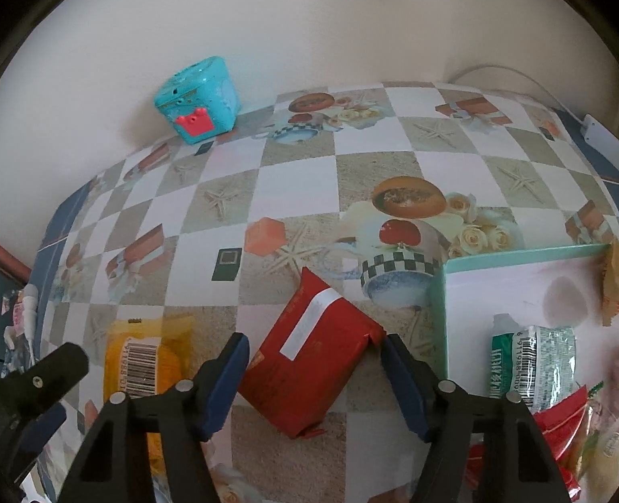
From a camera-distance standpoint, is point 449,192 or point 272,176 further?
point 272,176

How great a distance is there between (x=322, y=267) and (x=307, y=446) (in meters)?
0.104

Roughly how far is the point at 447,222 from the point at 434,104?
167mm

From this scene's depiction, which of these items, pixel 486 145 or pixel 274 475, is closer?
pixel 274 475

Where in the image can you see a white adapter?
(605, 143)

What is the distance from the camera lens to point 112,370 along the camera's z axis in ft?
0.305

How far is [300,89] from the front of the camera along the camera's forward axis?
10.79 inches

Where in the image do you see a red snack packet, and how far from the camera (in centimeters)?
[309,362], 10.3 centimeters

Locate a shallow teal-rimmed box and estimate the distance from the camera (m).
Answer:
(441, 294), 0.097 m

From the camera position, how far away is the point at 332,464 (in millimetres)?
91

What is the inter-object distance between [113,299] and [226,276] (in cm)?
13.3

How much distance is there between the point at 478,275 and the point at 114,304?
282 millimetres

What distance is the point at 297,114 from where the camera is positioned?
24.3 centimetres

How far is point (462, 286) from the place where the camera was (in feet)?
0.383

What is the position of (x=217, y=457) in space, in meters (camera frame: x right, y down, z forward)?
(-0.056, 0.121, 0.100)

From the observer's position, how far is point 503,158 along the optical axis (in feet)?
0.534

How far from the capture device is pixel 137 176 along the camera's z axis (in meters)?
0.273

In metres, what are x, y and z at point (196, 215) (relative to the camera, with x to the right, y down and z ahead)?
(-0.097, -0.033, 0.196)

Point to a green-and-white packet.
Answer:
(533, 362)

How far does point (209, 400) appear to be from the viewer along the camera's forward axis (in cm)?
6.5

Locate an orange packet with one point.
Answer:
(615, 285)

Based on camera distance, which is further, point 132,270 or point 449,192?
point 132,270
